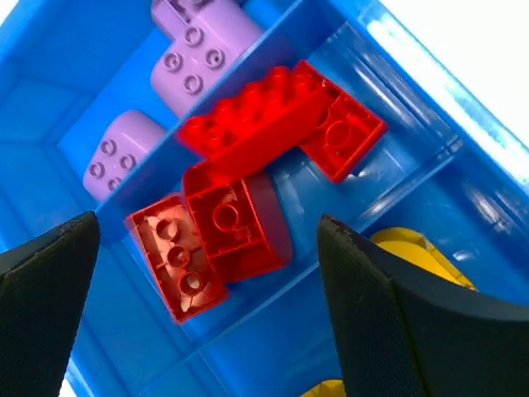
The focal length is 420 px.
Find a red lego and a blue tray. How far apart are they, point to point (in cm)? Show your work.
Red lego: at (192, 287), depth ~ 21.0 cm
Blue tray: at (68, 61), depth ~ 23.0 cm
Difference in the image plane ~ 13.8 cm
Depth difference = 23.0 - 21.0 = 2.0 cm
Distance = sqrt(difference in the image plane**2 + depth difference**2) = sqrt(13.8**2 + 2.0**2) = 13.9 cm
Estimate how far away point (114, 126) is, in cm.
24.4
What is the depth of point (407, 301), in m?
0.078
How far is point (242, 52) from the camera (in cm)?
19.3
